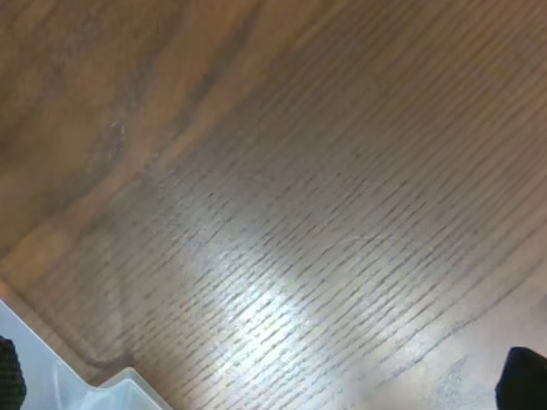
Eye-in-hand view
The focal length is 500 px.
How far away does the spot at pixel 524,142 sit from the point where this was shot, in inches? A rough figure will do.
9
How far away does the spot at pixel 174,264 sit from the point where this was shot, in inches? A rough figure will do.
9
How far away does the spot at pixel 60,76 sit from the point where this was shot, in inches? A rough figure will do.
7
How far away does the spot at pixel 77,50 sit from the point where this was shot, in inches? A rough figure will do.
7
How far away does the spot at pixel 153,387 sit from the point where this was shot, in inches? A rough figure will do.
9
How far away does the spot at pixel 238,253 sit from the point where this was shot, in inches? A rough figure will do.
9
